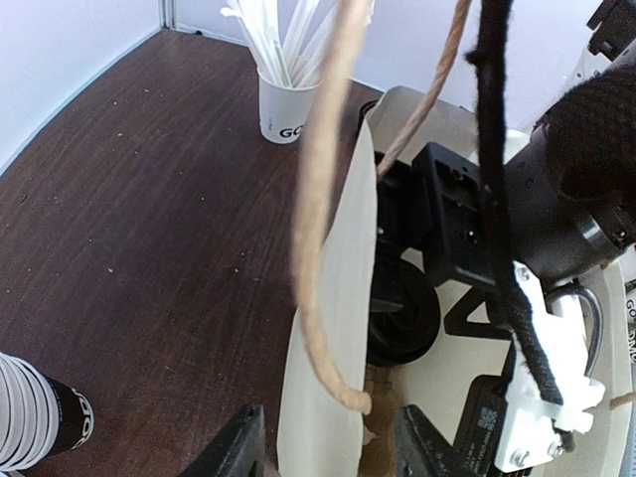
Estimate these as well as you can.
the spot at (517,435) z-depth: 3.3 in.
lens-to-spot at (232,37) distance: 25.3 in.
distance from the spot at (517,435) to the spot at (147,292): 14.1 in.
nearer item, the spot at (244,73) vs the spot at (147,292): The spot at (147,292).
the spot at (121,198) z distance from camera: 14.7 in.
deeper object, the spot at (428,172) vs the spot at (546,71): The spot at (546,71).
